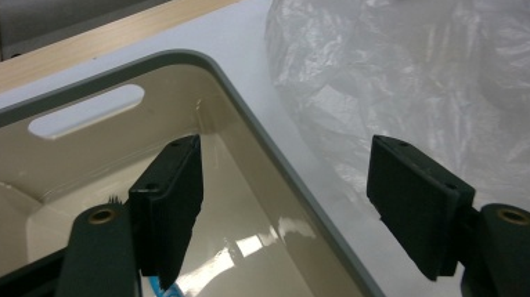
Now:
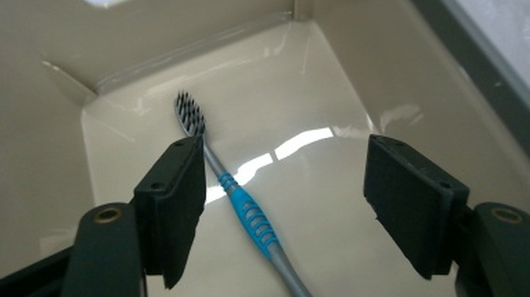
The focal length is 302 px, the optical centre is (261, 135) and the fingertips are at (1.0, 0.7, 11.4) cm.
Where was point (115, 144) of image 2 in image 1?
[55, 244]
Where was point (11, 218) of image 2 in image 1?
out of view
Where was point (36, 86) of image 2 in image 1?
out of view
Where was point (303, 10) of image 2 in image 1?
[208, 126]
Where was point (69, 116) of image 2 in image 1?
[15, 224]
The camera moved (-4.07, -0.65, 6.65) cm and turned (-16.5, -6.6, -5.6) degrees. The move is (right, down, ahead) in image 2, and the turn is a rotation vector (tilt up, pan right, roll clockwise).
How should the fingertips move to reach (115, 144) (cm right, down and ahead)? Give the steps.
Same point in image 1: (55, 244)
Lens distortion: small, but the shift is too small to rely on once the turn is undone
Depth by eye ≈ 19.2 cm
Right of the camera = (x - centre x) · depth / focal length = (115 - 261) · 19.2 / 302 = -9.3 cm
Down from the camera = (y - centre y) · depth / focal length = (144 - 135) · 19.2 / 302 = 0.6 cm
From the fingertips = (right, down, depth) - fingertips = (-9.3, 0.6, 19.2) - (1.0, 0.7, 11.4) = (-10.3, -0.1, 7.8) cm
Between the fingers? no
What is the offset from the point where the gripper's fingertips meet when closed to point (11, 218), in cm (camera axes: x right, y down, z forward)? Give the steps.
Same point in image 1: out of view, so can't triangulate
Depth by eye ≈ 12.9 cm
Right of the camera = (x - centre x) · depth / focal length = (11 - 261) · 12.9 / 302 = -10.7 cm
Down from the camera = (y - centre y) · depth / focal length = (218 - 135) · 12.9 / 302 = 3.5 cm
From the fingertips = (right, down, depth) - fingertips = (-10.7, 3.5, 12.9) - (1.0, 0.7, 11.4) = (-11.7, 2.8, 1.5) cm
Between the fingers? no
